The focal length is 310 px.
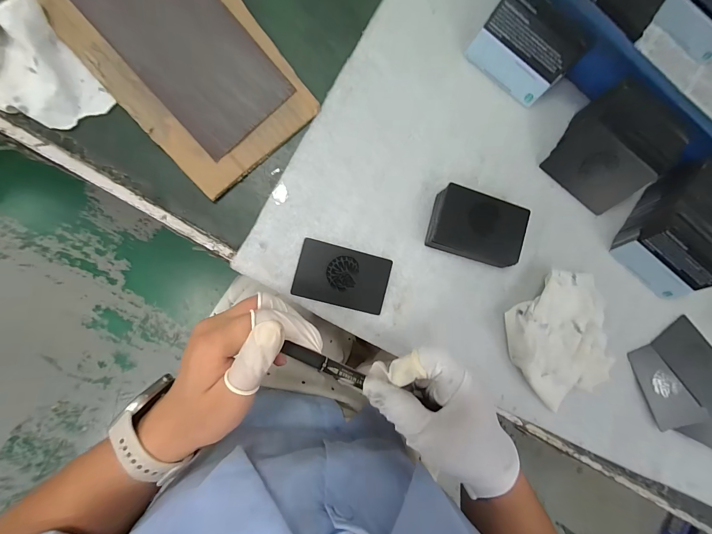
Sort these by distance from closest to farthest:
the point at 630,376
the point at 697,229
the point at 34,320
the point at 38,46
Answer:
the point at 38,46
the point at 697,229
the point at 630,376
the point at 34,320

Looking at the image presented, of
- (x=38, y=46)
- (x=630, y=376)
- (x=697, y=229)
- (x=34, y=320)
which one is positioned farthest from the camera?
(x=34, y=320)

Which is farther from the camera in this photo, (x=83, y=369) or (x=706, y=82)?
(x=83, y=369)

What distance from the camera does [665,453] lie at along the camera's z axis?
1.081 ft

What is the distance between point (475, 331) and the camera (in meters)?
0.301

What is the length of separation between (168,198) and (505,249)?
307 millimetres

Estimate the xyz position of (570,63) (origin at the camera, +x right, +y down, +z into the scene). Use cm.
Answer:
(19.8, -18.7, 28.4)

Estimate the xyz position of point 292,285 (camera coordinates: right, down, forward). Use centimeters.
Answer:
(-5.7, 1.7, 27.9)

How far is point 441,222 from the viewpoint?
28.6cm

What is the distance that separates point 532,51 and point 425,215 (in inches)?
7.04

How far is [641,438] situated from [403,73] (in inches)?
17.49

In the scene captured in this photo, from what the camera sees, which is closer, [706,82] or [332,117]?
[332,117]

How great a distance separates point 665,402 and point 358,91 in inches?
17.53

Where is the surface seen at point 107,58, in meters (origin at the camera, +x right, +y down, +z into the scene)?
(-0.202, -0.169, 0.251)

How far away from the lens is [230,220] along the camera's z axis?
0.274m

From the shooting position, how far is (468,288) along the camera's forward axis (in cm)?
30.4

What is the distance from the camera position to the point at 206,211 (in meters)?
0.270

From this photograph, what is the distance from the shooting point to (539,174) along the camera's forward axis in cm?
31.3

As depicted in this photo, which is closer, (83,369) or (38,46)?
(38,46)

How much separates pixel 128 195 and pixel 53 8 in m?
0.152

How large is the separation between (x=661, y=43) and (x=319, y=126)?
38.4 cm

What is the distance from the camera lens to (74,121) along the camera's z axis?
25.0cm

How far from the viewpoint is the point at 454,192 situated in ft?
0.919
